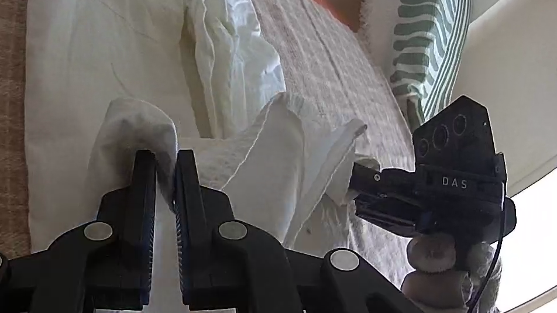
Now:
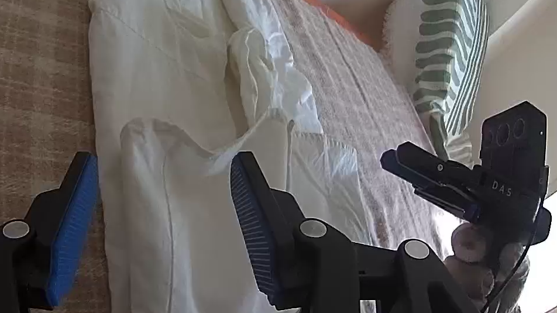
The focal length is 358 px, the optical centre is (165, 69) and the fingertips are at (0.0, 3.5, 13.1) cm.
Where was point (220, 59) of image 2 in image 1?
[176, 20]
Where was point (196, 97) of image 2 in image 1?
[146, 59]
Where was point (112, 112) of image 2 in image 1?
[45, 69]
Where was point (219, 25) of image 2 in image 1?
out of view
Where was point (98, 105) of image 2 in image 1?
[29, 60]
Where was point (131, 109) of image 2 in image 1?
[68, 67]
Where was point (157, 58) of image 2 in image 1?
[103, 14]
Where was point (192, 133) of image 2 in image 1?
[140, 96]
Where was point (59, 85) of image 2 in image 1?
out of view
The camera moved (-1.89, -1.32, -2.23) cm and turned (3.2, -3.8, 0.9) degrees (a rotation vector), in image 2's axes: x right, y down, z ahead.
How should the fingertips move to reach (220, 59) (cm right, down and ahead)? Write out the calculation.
Match in image 1: (176, 20)
Lens distortion: small
With the camera's turn undone = (176, 20) rotated by (-3.2, 3.8, -0.9) degrees = (199, 40)
Shift in x = 199 - 220 = -21 px
Pixels from centre = 199 - 165 = 34 px
Depth = (focal length · move right - pixels from centre · move ahead) / shift = (358 · (-1.89) - 34 · (-2.23)) / (-21) = (-676.62 - (-75.82)) / (-21) = -600.8 / (-21) = 28.6 cm
Right of the camera = (x - centre x) · depth / focal length = (220 - 165) · 28.6 / 358 = 4.4 cm
Down from the camera = (y - centre y) · depth / focal length = (59 - 69) · 28.6 / 358 = -0.8 cm
From the fingertips = (right, down, depth) - fingertips = (4.4, -0.8, 28.6) - (0.0, 3.5, 13.1) = (4.4, -4.3, 15.5) cm
Would closing now pinch that exact spot? no
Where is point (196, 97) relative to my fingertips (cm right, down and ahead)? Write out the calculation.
Match in image 1: (146, 59)
Lens distortion: small
With the camera's turn undone = (146, 59) rotated by (-3.2, 3.8, -0.9) degrees = (170, 79)
Shift in x = 170 - 196 = -26 px
Pixels from centre = 170 - 165 = 5 px
Depth = (focal length · move right - pixels from centre · move ahead) / shift = (358 · (-1.89) - 5 · (-2.23)) / (-26) = (-676.62 - (-11.15)) / (-26) = -665.47 / (-26) = 25.6 cm
Right of the camera = (x - centre x) · depth / focal length = (196 - 165) · 25.6 / 358 = 2.2 cm
Down from the camera = (y - centre y) · depth / focal length = (97 - 69) · 25.6 / 358 = 2.0 cm
From the fingertips = (right, down, depth) - fingertips = (2.2, 2.0, 25.6) - (0.0, 3.5, 13.1) = (2.2, -1.5, 12.5) cm
Would closing now pinch that exact spot? no
